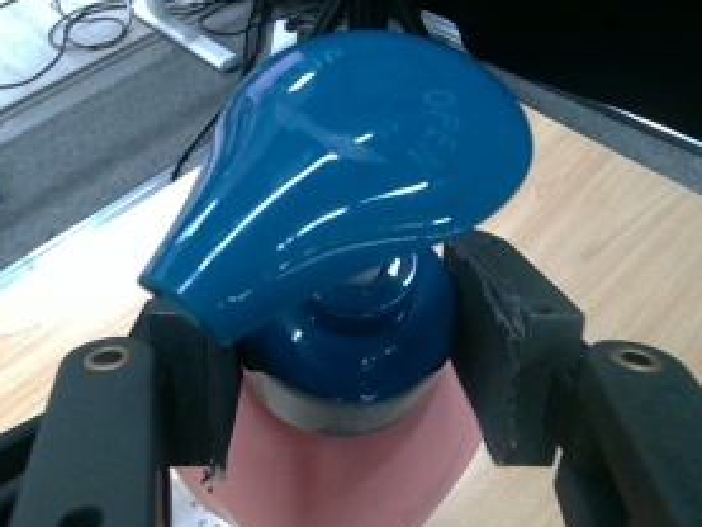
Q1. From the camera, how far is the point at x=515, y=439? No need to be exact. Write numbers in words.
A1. Eight centimetres.

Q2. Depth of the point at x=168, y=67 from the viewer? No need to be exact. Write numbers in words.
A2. One hundred sixty-four centimetres.

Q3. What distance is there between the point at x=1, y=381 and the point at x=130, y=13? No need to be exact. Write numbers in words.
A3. One hundred eighty-two centimetres.

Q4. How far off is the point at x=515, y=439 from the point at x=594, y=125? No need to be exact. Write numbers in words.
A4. One hundred sixty-one centimetres.

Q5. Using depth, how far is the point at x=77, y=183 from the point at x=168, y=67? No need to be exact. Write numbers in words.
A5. Fifty-two centimetres.

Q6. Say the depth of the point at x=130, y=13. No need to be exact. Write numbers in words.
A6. One hundred eighty-one centimetres.

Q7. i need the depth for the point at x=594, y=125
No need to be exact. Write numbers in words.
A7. One hundred fifty-one centimetres.

